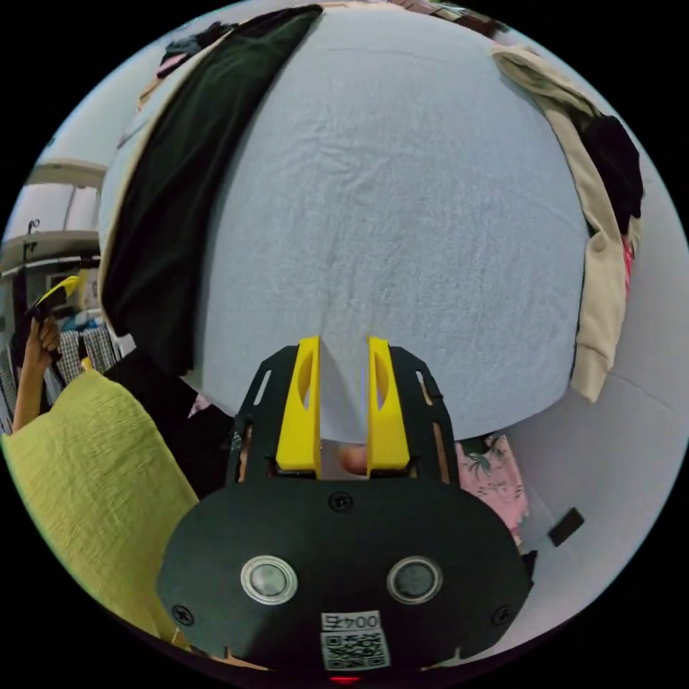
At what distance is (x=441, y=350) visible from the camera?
0.229 meters

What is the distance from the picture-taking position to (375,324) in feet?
0.732

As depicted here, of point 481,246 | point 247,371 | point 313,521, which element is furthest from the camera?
point 247,371

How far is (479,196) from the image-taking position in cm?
17.1

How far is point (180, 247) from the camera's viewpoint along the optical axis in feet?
0.617

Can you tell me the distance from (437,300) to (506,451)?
1.009 m

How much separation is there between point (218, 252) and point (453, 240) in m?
0.285

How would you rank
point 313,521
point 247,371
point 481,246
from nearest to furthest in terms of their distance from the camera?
1. point 313,521
2. point 481,246
3. point 247,371

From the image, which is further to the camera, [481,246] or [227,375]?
[227,375]

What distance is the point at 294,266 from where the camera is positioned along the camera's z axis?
8.24 inches

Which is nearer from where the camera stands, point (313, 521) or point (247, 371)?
point (313, 521)

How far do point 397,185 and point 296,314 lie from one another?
0.191 meters

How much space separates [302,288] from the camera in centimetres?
21.6

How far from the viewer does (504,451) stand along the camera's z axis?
2.372 feet

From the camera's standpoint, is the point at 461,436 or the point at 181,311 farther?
the point at 461,436

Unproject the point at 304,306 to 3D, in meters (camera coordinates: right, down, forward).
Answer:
(-0.047, -0.050, 0.222)

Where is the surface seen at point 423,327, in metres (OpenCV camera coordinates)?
(0.090, -0.027, 0.222)

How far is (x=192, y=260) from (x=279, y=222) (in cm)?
12.2

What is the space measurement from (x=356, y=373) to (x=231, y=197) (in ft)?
0.913

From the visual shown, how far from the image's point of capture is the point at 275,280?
0.705 ft

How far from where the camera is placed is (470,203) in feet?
0.576

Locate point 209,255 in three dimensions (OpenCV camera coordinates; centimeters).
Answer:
(-17.6, -12.2, 20.8)

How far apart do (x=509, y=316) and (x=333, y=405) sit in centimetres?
26.6
